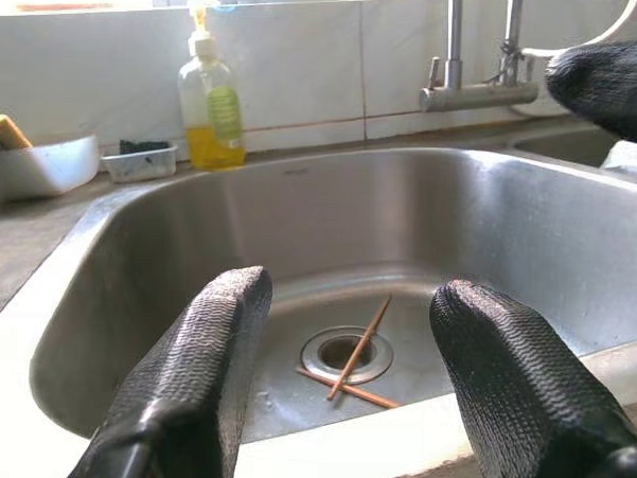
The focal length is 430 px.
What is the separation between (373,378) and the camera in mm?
447

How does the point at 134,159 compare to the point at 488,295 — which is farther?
the point at 134,159

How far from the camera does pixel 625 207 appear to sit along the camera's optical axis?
34.9 centimetres

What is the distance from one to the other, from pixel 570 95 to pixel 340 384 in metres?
0.361

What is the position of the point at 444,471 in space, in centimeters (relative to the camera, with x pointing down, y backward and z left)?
(6.1, -11.2, -3.3)

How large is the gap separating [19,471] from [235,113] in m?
0.431

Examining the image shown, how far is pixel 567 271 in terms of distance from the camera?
410 millimetres

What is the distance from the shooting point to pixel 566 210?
40.5 cm

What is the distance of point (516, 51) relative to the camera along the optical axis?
51.9 cm

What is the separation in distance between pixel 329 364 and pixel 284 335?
0.072 metres

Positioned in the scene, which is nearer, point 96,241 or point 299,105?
point 96,241

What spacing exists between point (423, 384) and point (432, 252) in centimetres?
18.6

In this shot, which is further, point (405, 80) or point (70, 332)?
point (405, 80)

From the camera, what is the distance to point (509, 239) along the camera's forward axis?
18.83 inches

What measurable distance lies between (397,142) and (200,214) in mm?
280

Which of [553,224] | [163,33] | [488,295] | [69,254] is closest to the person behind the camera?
[488,295]

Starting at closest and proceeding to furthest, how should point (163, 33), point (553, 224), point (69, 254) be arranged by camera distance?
1. point (69, 254)
2. point (553, 224)
3. point (163, 33)

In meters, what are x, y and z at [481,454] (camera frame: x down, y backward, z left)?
(0.040, -0.079, -0.030)

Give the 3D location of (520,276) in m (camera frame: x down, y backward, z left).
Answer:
(0.041, -0.469, -0.221)

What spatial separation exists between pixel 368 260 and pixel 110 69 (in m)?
0.396

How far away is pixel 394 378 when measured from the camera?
44.4 cm

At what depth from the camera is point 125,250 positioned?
1.227ft

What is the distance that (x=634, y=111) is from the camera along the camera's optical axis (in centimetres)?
11.4
